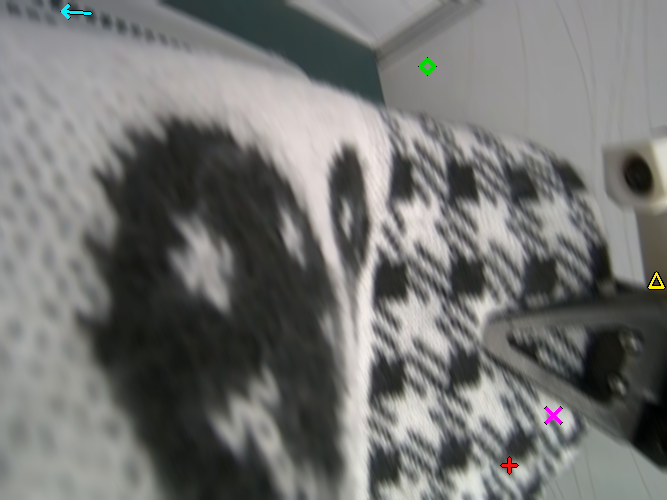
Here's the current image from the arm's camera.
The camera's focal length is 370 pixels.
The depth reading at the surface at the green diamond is 71.7 centimeters.
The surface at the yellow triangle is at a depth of 23.6 centimeters.
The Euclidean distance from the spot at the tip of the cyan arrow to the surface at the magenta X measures 36.6 centimeters.
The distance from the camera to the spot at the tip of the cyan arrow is 20.8 centimeters.
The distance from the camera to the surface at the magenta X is 22.7 centimeters.
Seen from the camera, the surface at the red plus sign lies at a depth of 22.9 centimeters.
